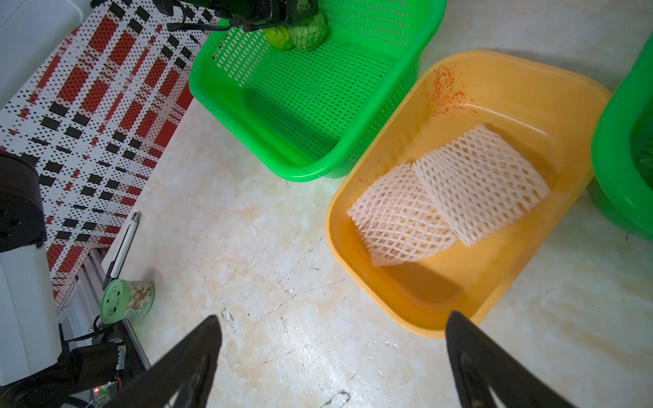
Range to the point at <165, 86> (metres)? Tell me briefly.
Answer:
About 0.590 meters.
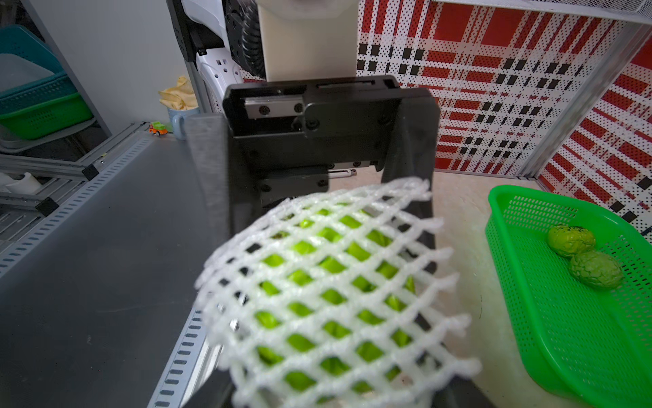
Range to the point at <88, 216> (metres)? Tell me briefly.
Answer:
About 0.496 meters.
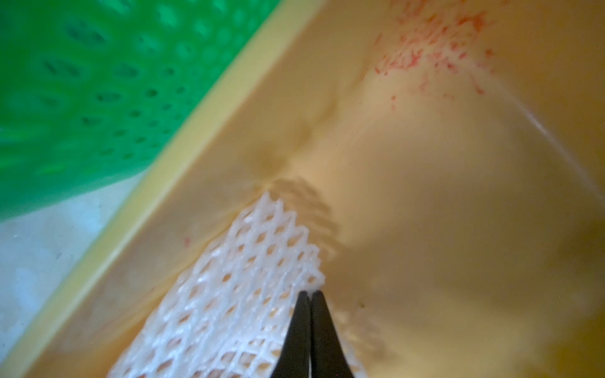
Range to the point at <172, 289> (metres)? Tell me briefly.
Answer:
About 0.086 meters.
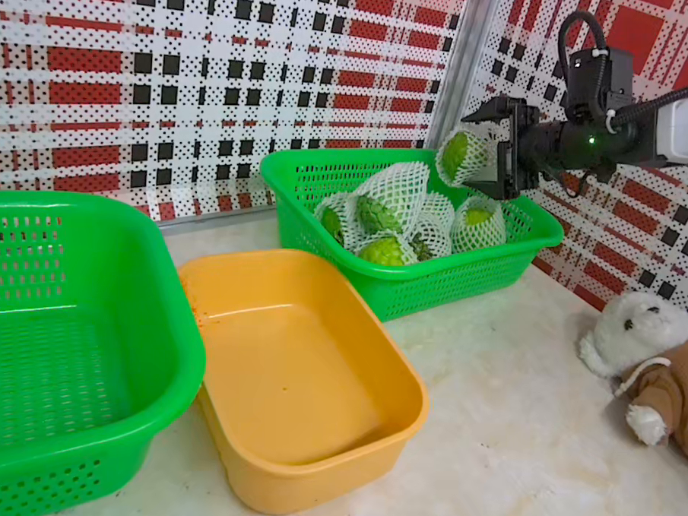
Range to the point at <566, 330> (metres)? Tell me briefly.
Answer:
About 0.654 meters.
